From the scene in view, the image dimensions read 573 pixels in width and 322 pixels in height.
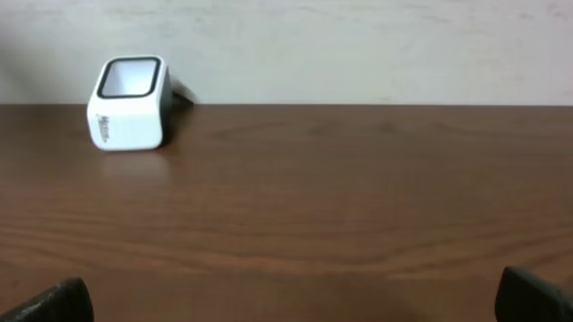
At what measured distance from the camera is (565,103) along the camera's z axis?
0.565m

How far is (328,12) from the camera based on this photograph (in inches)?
20.71

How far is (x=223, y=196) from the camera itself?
1.332ft

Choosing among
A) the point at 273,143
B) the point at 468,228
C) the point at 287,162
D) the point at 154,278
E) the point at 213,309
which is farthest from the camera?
the point at 273,143

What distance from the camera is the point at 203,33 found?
1.816 feet

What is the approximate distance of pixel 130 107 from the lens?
462 mm

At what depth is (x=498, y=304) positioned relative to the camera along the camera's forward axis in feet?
0.310

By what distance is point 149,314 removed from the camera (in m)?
0.286

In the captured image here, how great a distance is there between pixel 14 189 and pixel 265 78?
341 millimetres

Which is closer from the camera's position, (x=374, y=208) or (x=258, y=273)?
(x=258, y=273)

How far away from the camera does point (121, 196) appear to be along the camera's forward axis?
41.3 centimetres

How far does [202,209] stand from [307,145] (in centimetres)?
16.4

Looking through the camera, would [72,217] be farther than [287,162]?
No

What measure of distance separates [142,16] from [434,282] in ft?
1.615

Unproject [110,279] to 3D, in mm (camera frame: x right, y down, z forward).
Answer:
(-141, 95, 315)

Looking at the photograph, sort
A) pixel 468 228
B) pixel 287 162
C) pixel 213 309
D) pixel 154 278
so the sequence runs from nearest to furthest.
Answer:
pixel 213 309, pixel 154 278, pixel 468 228, pixel 287 162

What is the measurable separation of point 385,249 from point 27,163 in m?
0.425

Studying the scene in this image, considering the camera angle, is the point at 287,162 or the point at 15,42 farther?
the point at 15,42

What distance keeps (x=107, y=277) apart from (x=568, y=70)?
0.615 metres

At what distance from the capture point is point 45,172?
0.457 m

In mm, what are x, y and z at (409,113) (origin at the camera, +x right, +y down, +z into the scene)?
(175, -68, 564)

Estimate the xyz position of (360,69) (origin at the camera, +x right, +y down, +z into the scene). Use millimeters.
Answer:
(105, -130, 562)

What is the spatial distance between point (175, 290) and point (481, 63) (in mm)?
488
